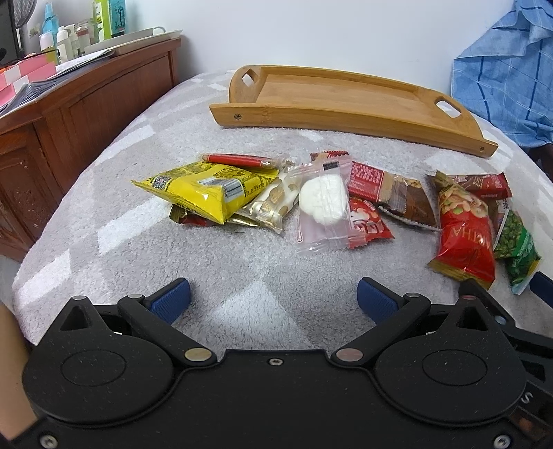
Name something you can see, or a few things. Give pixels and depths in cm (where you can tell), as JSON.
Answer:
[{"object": "clear packet", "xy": [325, 207]}, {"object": "wooden tray", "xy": [346, 119], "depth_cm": 26.1}, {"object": "yellow bag", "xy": [204, 188], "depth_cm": 16.1}, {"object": "grey checked blanket", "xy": [114, 193], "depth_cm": 21.8}]

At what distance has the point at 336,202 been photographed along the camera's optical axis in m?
0.162

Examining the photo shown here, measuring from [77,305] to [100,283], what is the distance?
0.313 ft

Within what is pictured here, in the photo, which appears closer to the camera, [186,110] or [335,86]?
[186,110]

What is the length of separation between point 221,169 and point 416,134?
22.7 centimetres

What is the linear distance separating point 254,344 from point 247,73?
39.8 centimetres

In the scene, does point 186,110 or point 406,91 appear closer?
point 186,110

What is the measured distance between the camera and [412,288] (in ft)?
0.493

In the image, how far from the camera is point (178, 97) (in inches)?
16.35

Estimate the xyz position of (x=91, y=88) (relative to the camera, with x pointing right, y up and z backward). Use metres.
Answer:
(-0.277, 0.194, -0.278)

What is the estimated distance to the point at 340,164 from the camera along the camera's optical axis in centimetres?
17.5

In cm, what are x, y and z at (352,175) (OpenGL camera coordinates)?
(5.8, 3.2, -18.7)

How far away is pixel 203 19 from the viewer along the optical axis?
1.754 ft

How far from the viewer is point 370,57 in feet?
1.930

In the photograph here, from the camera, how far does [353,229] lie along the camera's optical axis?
0.520 ft

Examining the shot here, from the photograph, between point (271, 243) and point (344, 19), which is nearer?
point (271, 243)

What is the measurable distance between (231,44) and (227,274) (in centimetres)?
67.8

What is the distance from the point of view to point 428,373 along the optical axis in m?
0.046
